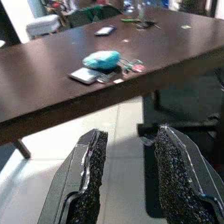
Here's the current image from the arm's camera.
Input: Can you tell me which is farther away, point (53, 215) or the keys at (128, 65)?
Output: the keys at (128, 65)
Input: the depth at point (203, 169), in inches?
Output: 3 inches
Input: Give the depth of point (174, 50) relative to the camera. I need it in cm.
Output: 53 centimeters
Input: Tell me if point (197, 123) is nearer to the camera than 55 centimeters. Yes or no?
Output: no
